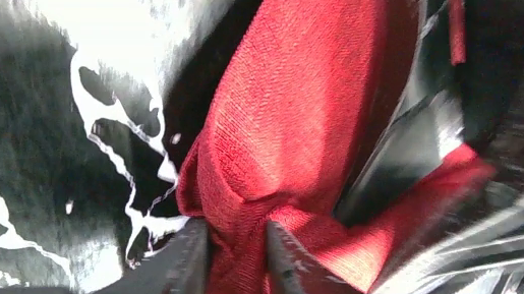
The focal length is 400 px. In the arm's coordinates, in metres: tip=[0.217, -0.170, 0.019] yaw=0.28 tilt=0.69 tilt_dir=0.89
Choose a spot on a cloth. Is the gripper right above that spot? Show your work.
Cloth: at (271, 157)
Going straight down, the gripper lands at: (239, 228)
Gap right in the picture ≈ 0.015 m
Gap up in the picture ≈ 0.025 m
Picture right, in the arm's axes = (cos(yaw), sin(yaw)) = (cos(0.28), sin(0.28)) = (0.961, 0.276)
Picture up, in the arm's axes = (-sin(yaw), cos(yaw)) = (-0.276, 0.961)
Move = gap right × picture right + gap up × picture up = 0.015 × (0.961, 0.276) + 0.025 × (-0.276, 0.961) = (0.008, 0.028) m
New position = tip + move = (0.217, -0.170) + (0.008, 0.028) = (0.225, -0.142) m
Distance to move = √(0.008² + 0.028²) = 0.029 m
Lined up (within 0.02 m)? 0.029 ≥ 0.02, so no
